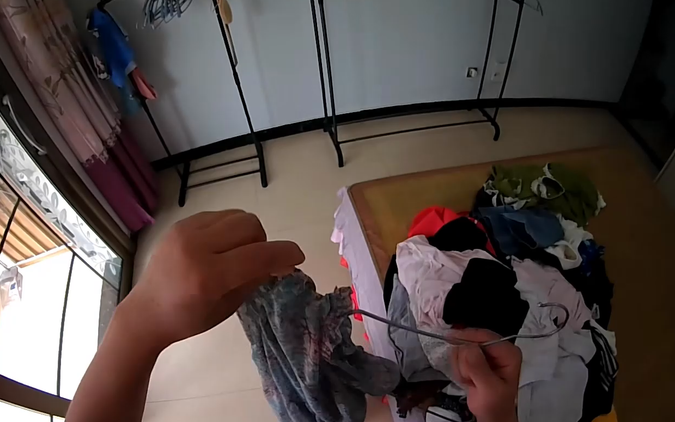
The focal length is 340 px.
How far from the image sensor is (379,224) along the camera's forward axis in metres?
1.084

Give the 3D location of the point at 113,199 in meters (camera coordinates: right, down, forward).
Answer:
(-1.089, -0.091, 1.387)

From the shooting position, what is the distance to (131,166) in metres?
1.548

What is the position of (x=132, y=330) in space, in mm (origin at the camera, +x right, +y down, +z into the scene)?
(-148, 83, 198)

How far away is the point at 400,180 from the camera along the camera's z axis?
1.187m

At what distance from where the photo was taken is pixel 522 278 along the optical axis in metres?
0.754

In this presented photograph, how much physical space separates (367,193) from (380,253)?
0.242 metres

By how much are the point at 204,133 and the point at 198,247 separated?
196.4 cm

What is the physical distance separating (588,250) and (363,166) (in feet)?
4.523

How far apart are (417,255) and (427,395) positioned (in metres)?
0.383

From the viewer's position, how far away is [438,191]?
44.99 inches

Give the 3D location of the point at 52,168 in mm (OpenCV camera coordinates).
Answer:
(-1173, -230, 1026)

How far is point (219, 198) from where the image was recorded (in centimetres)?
184.7

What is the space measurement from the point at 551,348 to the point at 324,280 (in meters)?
0.907

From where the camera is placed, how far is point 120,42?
1.163 metres

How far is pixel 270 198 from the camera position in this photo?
1.823 metres

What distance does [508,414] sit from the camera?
264mm
